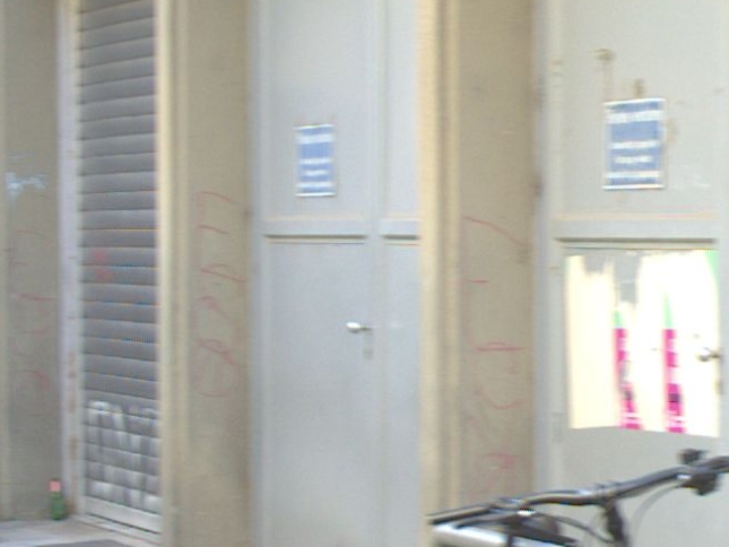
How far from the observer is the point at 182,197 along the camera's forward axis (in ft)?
55.9

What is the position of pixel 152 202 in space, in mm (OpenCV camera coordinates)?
(-1095, -361, 20042)

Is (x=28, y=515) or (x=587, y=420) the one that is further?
(x=28, y=515)

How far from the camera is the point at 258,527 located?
56.0ft

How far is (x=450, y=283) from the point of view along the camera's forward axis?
13.7 metres

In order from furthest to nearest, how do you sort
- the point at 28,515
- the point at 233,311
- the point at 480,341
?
the point at 28,515 > the point at 233,311 > the point at 480,341

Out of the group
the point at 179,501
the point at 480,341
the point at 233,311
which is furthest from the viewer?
the point at 179,501

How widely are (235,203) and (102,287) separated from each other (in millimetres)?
3583

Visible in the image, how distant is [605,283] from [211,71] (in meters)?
3.91

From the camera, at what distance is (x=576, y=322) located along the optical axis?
1370cm

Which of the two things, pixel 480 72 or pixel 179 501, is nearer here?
pixel 480 72

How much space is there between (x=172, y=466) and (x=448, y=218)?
185 inches

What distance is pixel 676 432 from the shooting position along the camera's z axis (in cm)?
1282

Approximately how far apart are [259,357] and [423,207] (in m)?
1.93

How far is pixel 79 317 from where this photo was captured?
67.3 feet

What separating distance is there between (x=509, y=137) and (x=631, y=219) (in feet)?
2.03

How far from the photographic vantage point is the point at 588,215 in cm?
1359

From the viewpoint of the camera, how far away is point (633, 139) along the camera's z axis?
43.3ft

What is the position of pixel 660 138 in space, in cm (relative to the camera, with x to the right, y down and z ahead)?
(99, -45, 1295)

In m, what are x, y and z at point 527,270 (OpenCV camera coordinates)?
(0.57, -0.01, 13.68)

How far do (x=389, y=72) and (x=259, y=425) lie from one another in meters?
2.02

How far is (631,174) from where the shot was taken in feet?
43.1

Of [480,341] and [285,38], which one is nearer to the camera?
[480,341]
